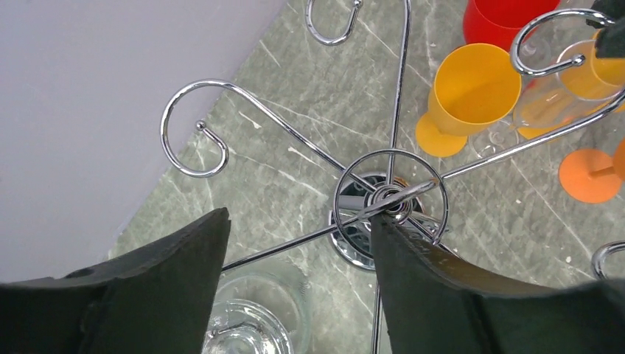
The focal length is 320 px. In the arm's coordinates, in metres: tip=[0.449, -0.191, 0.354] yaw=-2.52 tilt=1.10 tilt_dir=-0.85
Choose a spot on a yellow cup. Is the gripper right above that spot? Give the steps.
Yellow cup: at (476, 88)
Where the gripper would land: (348, 235)
Error right in the picture ≈ 0.160 m
Error up in the picture ≈ 0.171 m
Picture right, in the arm's axes = (cos(yaw), sin(yaw)) = (cos(-2.52), sin(-2.52)) = (-0.813, -0.582)
Picture up, in the arm's axes = (-sin(yaw), cos(yaw)) = (0.582, -0.813)
Move = error right · picture right + error up · picture up = 0.160 · (-0.813, -0.582) + 0.171 · (0.582, -0.813) = (-0.031, -0.232) m
Goal = tip + move = (0.449, -0.191) + (-0.031, -0.232) = (0.418, -0.423) m
Length of the move = √((-0.031)² + (-0.232)²) = 0.234 m
Lined up (within 0.02 m)? 0.234 ≥ 0.02, so no
